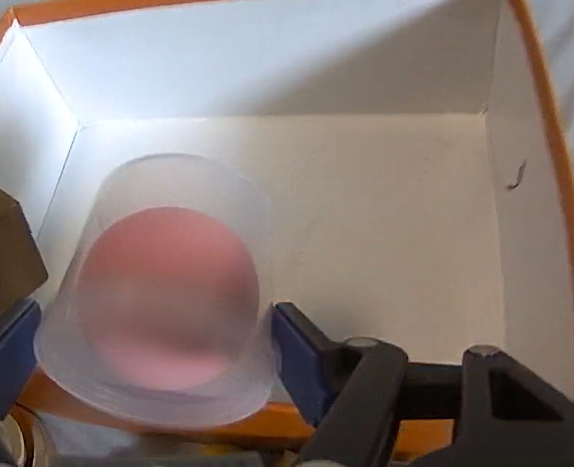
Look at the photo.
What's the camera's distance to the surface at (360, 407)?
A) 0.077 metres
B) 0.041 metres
A) 0.077 metres
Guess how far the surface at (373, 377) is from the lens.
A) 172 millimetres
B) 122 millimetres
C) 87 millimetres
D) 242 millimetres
C) 87 millimetres
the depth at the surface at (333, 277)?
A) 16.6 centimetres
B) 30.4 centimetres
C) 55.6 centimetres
B) 30.4 centimetres
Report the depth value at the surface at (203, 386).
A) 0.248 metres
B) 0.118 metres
B) 0.118 metres
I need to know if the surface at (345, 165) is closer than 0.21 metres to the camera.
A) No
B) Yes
A) No
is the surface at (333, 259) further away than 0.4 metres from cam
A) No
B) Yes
A) No
